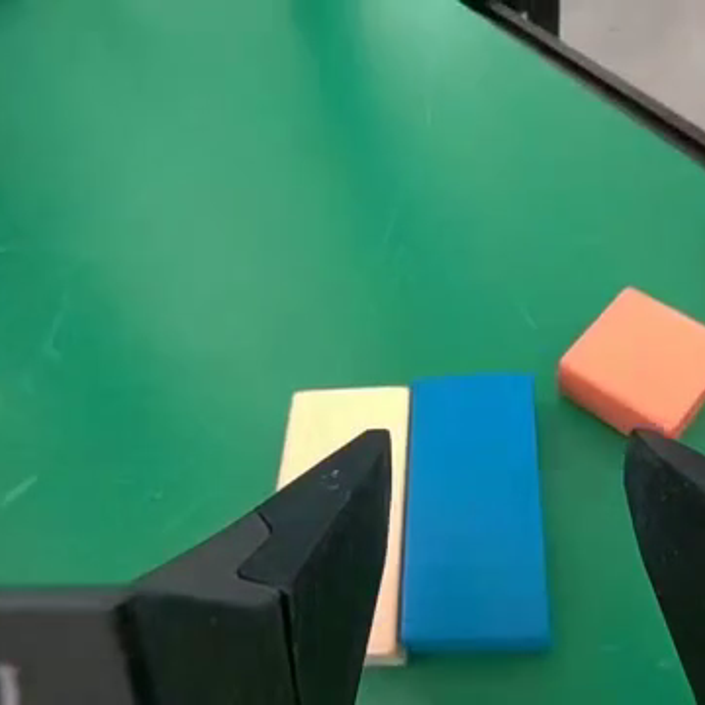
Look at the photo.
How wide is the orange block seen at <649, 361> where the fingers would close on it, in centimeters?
3.2 cm
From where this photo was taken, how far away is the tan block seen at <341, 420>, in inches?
5.8 in
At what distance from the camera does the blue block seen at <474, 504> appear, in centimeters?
13.2 cm
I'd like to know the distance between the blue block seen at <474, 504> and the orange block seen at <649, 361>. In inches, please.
2.1 in
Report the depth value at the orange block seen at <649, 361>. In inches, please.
5.7 in
